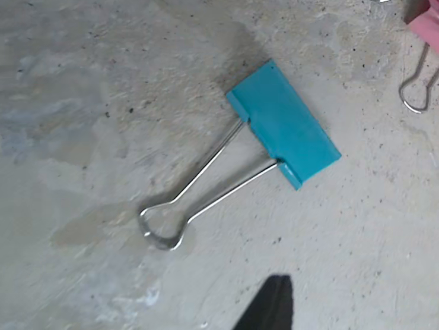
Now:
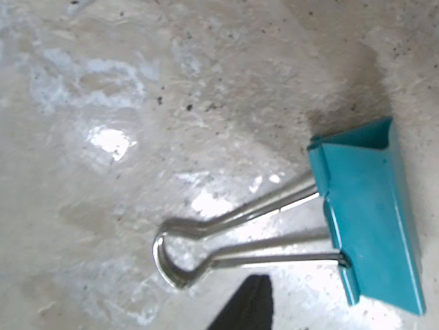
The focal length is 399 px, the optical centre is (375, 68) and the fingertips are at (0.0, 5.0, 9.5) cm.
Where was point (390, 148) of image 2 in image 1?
[279, 76]
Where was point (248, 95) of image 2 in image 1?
[170, 84]
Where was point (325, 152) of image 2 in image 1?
[239, 94]
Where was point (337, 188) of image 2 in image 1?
[253, 112]
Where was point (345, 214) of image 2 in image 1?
[269, 130]
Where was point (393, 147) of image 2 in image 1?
[280, 76]
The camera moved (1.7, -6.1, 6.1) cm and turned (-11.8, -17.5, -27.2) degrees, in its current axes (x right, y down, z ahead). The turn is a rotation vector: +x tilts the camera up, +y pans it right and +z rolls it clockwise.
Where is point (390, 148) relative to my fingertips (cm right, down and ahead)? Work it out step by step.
In image 1: (279, 76)
Lens distortion: small
With the camera's turn undone = (279, 76) rotated by (11.8, 17.5, 27.2) degrees = (424, -20)
Parallax in y = -20 - 148 = -168 px
Pixels from centre = -20 - 68 = -88 px
Depth = (focal length · move down - pixels from centre · move ahead) / parallax = (399 · (-6.1) - (-88) · 6.1) / (-168) = (-2433.9 - (-536.8)) / (-168) = -1897.1 / (-168) = 11.3 cm
Right of the camera = (x - centre x) · depth / focal length = (390 - 375) · 11.3 / 399 = 0.4 cm
Down from the camera = (y - centre y) · depth / focal length = (148 - 68) · 11.3 / 399 = 2.3 cm
Offset = (right, down, depth) - fingertips = (0.4, 2.3, 11.3) - (0.0, 5.0, 9.5) = (0.4, -2.7, 1.8) cm
Would closing now pinch that exact spot? no
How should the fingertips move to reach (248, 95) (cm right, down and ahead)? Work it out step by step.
In image 1: (170, 84)
Lens distortion: small
With the camera's turn undone = (170, 84) rotated by (11.8, 17.5, 27.2) degrees = (332, -57)
Parallax in y = -57 - 95 = -152 px
Pixels from centre = -57 - 68 = -125 px
Depth = (focal length · move down - pixels from centre · move ahead) / parallax = (399 · (-6.1) - (-125) · 6.1) / (-152) = (-2433.9 - (-762.5)) / (-152) = -1671.4 / (-152) = 11.0 cm
Right of the camera = (x - centre x) · depth / focal length = (248 - 375) · 11.0 / 399 = -3.5 cm
Down from the camera = (y - centre y) · depth / focal length = (95 - 68) · 11.0 / 399 = 0.7 cm
Offset = (right, down, depth) - fingertips = (-3.5, 0.7, 11.0) - (0.0, 5.0, 9.5) = (-3.5, -4.3, 1.5) cm
Would closing now pinch that exact spot? no
